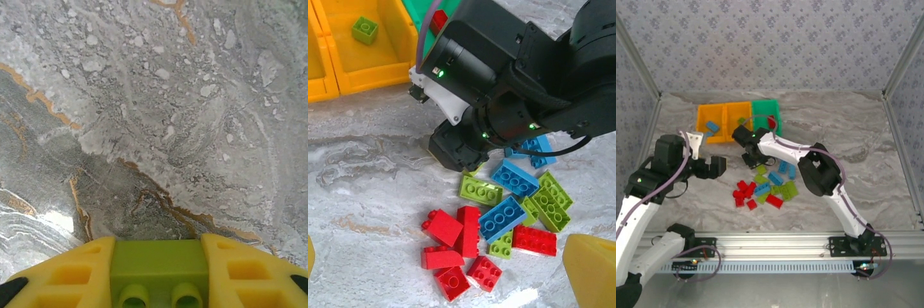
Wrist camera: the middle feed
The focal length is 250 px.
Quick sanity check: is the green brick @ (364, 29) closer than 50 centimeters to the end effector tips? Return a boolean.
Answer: true
